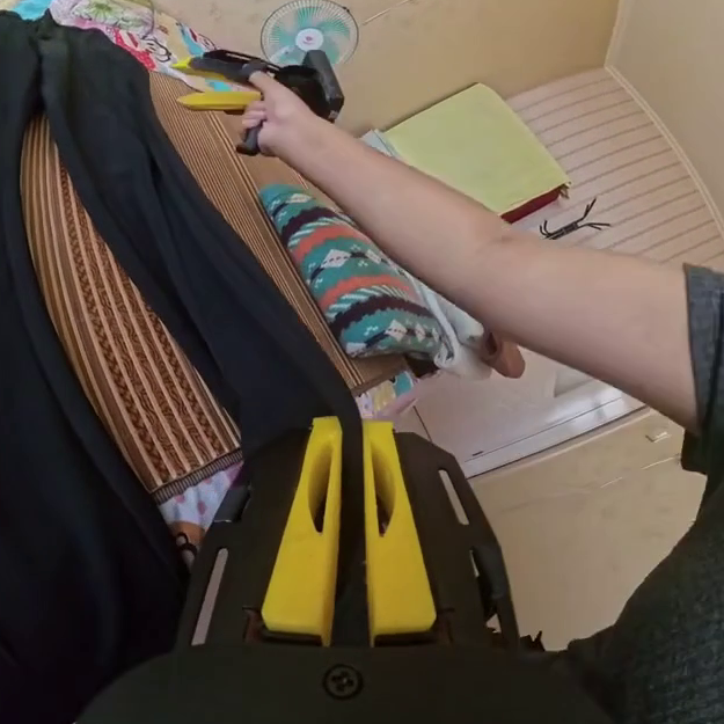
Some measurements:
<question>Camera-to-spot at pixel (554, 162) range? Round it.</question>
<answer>around 187 centimetres</answer>
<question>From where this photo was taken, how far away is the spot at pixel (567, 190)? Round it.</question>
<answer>around 198 centimetres</answer>
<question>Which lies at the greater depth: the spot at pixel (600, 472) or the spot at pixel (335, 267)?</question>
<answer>the spot at pixel (600, 472)</answer>
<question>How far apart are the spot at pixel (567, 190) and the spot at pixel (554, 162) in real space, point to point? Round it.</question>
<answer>around 23 centimetres</answer>
